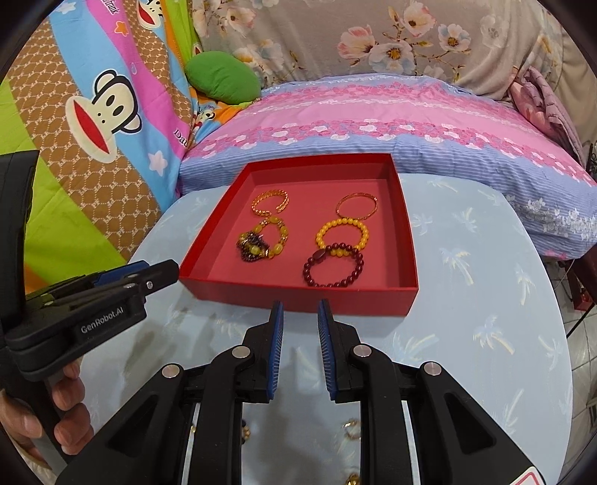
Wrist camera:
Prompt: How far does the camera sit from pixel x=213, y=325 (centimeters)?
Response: 23.5 centimeters

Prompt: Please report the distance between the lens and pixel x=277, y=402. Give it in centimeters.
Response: 17.1 centimeters

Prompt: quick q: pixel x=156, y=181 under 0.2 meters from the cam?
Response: no

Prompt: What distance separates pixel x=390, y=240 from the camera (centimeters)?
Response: 26.3 centimeters

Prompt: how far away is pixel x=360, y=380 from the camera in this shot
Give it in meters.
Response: 0.068 meters

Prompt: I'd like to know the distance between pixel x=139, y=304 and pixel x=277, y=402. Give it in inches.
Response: 5.6 inches

